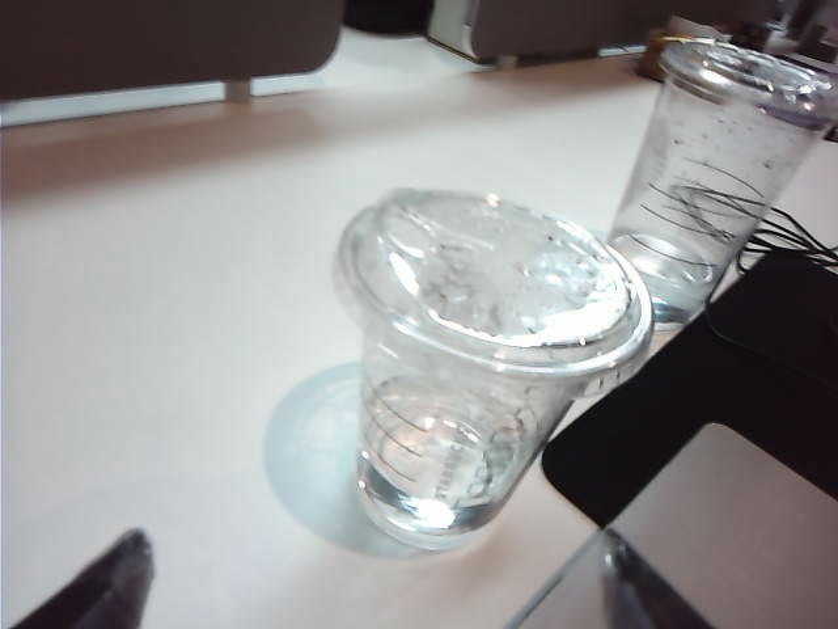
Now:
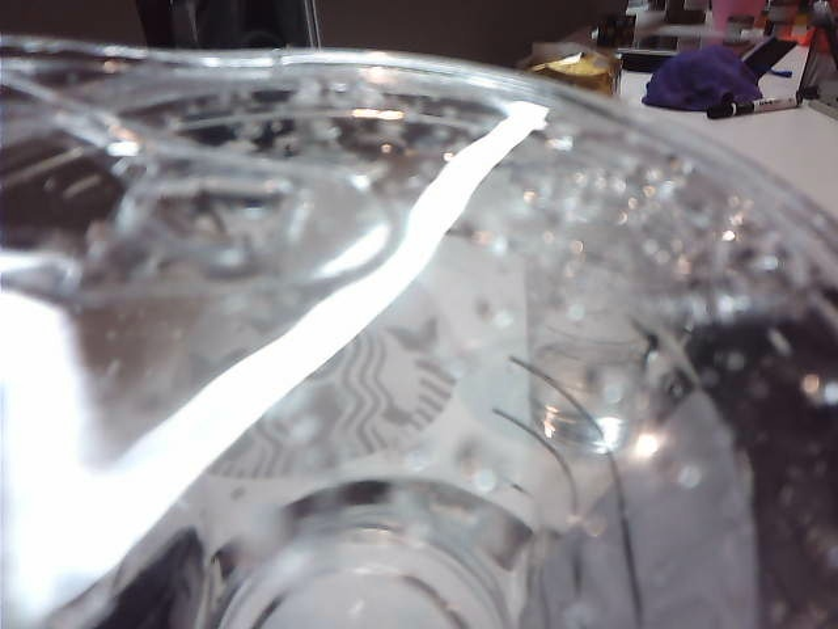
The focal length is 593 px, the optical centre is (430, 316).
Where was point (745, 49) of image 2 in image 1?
out of view
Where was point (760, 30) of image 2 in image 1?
out of view
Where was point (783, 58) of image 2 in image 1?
out of view
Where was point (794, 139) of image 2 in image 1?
out of view
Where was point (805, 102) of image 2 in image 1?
out of view
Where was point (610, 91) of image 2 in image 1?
hidden
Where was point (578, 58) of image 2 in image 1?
[707, 42]
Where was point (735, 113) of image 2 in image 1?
out of view
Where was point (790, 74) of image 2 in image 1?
out of view
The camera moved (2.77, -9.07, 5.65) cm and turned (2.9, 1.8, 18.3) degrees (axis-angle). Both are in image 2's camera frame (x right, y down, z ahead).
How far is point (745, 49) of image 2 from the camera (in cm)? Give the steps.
Match in image 1: out of view, so can't triangulate
Estimated depth ≈ 110.2 cm
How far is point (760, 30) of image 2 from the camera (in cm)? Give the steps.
Match in image 1: out of view, so can't triangulate
Estimated depth ≈ 126.6 cm
